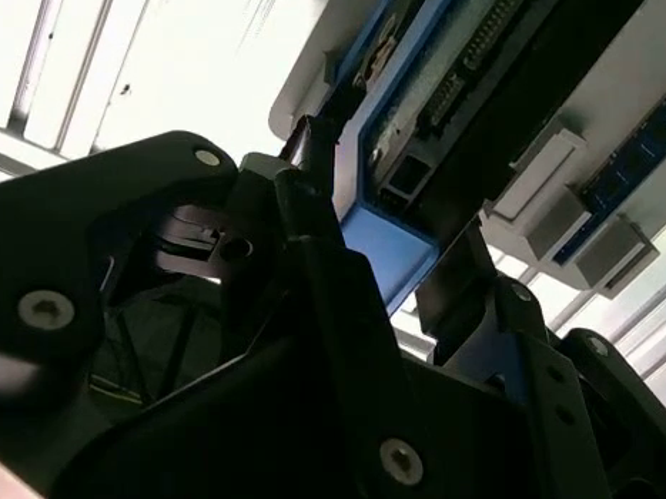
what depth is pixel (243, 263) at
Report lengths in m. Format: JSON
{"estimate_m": 0.106}
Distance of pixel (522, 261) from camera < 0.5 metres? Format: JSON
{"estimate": true}
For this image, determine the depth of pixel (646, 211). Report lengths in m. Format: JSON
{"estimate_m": 0.292}
